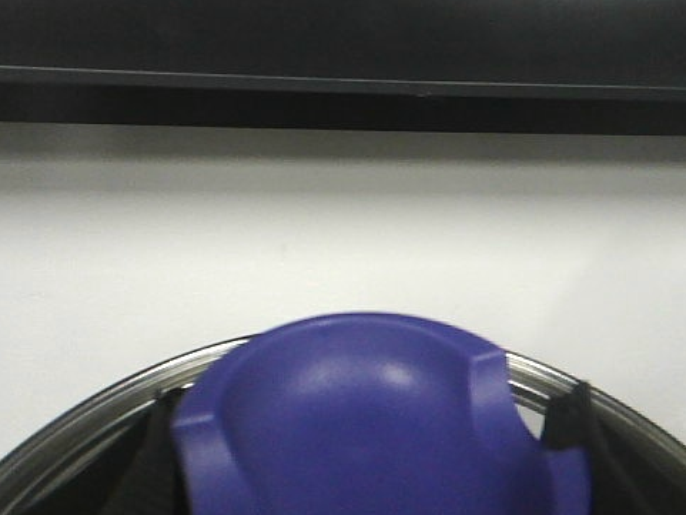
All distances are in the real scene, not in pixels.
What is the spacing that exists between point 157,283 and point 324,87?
15.2 cm

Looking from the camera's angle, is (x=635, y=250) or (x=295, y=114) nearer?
(x=295, y=114)

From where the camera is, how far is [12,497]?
0.158 m

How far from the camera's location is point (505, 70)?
1.039 feet

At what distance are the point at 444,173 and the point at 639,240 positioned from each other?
0.127 metres

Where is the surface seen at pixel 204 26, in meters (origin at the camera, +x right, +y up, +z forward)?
(-0.059, 0.100, 0.305)

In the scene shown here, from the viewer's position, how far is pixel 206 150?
367 mm

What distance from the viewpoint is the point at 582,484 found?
0.095 metres

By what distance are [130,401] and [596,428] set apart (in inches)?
4.53

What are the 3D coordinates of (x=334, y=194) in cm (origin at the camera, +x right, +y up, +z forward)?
(-0.5, 3.4, 38.2)

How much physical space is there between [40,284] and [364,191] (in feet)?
0.579

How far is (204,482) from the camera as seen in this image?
0.098 metres

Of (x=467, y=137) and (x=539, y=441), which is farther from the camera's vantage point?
(x=467, y=137)

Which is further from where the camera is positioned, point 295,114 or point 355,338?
point 295,114

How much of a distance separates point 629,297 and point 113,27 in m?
0.319

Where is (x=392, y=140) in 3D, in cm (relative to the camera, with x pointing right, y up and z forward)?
(2.7, 6.3, 37.7)

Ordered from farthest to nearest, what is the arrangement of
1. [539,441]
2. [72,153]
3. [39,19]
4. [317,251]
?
[317,251] > [72,153] > [39,19] > [539,441]

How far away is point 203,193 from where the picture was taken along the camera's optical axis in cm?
37.4

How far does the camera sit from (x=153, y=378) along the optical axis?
0.179 m

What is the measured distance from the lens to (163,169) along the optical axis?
368 millimetres

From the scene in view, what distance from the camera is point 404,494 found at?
4.28 inches

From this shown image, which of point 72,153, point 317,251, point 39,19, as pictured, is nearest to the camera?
point 39,19

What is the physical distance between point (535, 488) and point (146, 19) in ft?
0.877
